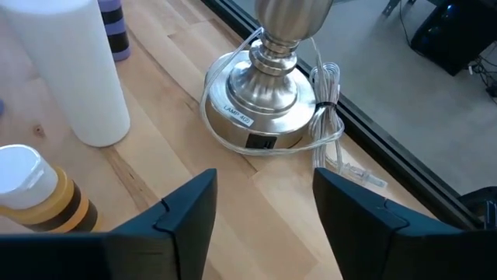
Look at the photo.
(1) If I rotate the picture 270 degrees clockwise, is the gripper below or above the white cap at pixel column 28, row 175?
Solution: above
(2) Cropping away the half of the image with the brown striped bottle at pixel column 45, row 203, which half would be kept, left or right?
Solution: right
